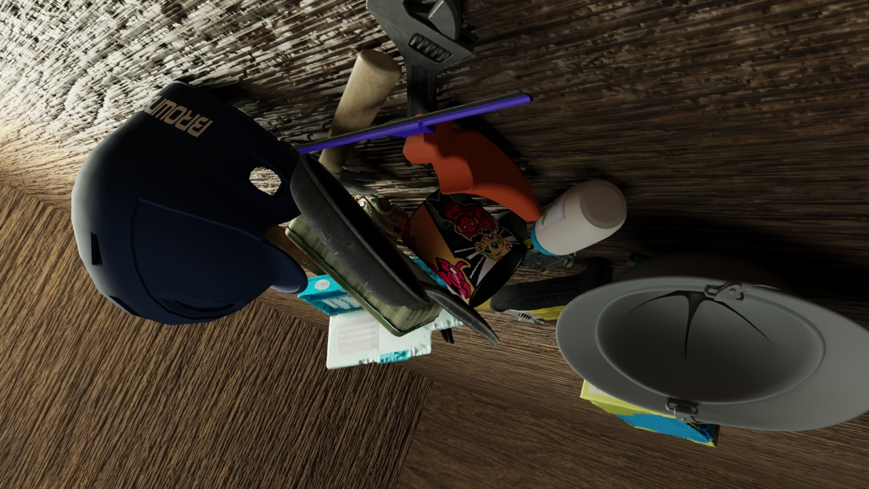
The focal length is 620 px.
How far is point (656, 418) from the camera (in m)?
0.749
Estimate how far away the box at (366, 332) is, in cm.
88.1
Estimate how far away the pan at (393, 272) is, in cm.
65.4
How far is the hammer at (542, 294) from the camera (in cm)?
82.1
